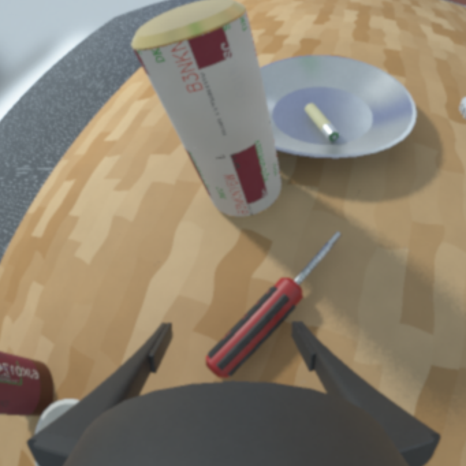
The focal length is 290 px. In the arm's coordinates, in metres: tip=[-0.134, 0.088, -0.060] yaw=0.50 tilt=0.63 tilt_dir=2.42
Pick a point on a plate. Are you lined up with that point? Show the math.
Plate: pixel (342, 99)
Where the gripper would land if it went straight down: (234, 331)
Offset right in the picture ≈ 0.103 m
Offset up in the picture ≈ 0.206 m
Picture right, in the arm's axes = (cos(yaw), sin(yaw)) = (cos(0.50), sin(0.50)) = (0.878, 0.479)
Picture up, in the arm's axes = (-sin(yaw), cos(yaw)) = (-0.479, 0.878)
Move = offset right · picture right + offset up · picture up = 0.103 · (0.878, 0.479) + 0.206 · (-0.479, 0.878) = (-0.008, 0.230) m
New position = tip + move = (-0.134, 0.088) + (-0.008, 0.230) = (-0.142, 0.318) m
Distance to move = √((-0.008)² + 0.230²) = 0.230 m
Lined up (within 0.02 m)? 0.230 ≥ 0.02, so no
